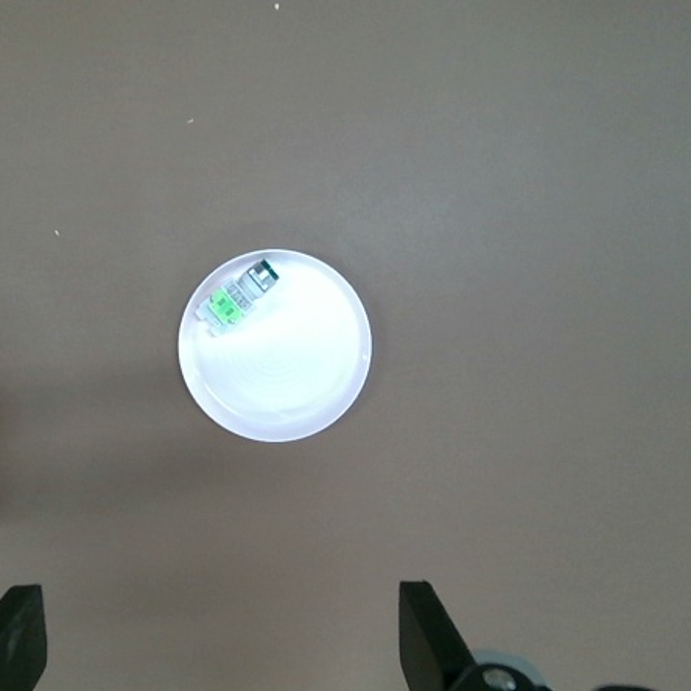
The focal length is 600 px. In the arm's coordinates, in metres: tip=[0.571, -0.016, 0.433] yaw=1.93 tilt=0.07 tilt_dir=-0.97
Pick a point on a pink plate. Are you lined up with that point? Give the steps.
Pink plate: at (291, 382)
Where the gripper would land: (274, 378)
Gap right in the picture: about 0.017 m
Gap up in the picture: about -0.004 m
Picture right, in the arm's axes = (cos(yaw), sin(yaw)) = (cos(1.93), sin(1.93)) = (-0.352, 0.936)
Picture up, in the arm's axes = (-sin(yaw), cos(yaw)) = (-0.936, -0.352)
Move = gap right * picture right + gap up * picture up = 0.017 * (-0.352, 0.936) + (-0.004) * (-0.936, -0.352) = (-0.002, 0.017) m
Target = tip + move = (0.571, -0.016) + (-0.002, 0.017) = (0.569, 0.001) m
Length of the move = sqrt((-0.002)^2 + 0.017^2) = 0.017 m
Lined up (within 0.02 m)? 0.017 < 0.02, so yes
